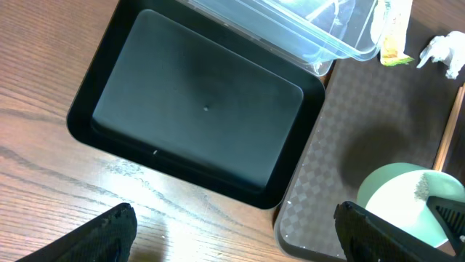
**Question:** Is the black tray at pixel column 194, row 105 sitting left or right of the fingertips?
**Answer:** left

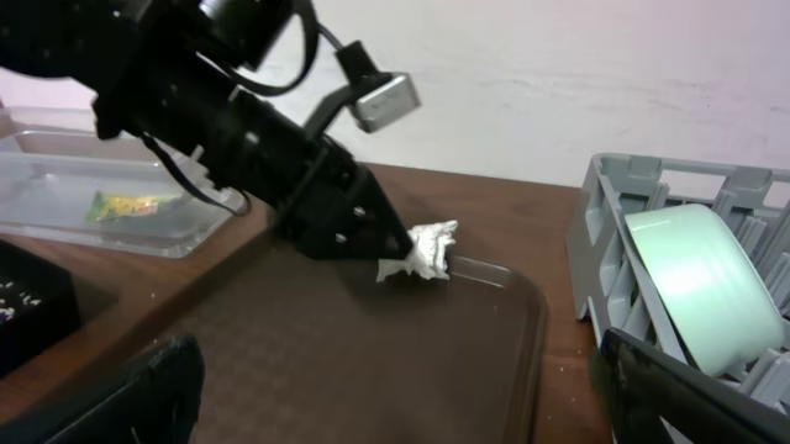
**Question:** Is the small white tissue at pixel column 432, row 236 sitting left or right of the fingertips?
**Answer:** right

